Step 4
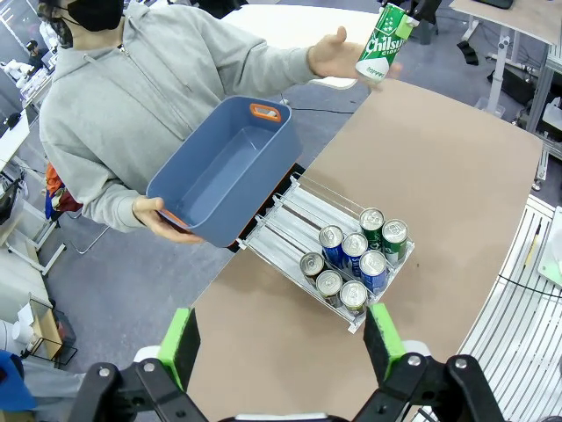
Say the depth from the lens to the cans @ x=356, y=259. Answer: About 60.0 cm
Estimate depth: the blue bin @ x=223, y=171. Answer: About 71.9 cm
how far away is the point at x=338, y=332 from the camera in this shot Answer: About 66.4 cm
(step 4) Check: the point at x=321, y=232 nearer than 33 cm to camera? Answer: No
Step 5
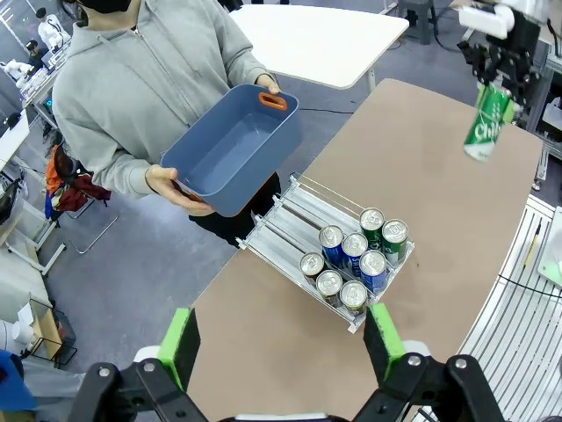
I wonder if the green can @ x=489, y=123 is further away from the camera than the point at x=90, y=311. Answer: No
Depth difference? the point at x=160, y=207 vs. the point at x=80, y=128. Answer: About 167.9 cm
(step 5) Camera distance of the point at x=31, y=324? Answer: About 158.6 cm
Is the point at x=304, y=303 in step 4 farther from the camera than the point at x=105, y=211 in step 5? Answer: No
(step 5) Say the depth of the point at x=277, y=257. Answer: About 79.3 cm
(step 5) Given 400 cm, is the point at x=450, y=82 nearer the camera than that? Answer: Yes
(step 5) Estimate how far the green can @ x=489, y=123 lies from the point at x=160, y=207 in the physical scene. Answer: About 225.5 cm
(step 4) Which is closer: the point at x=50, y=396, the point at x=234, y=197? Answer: The point at x=234, y=197
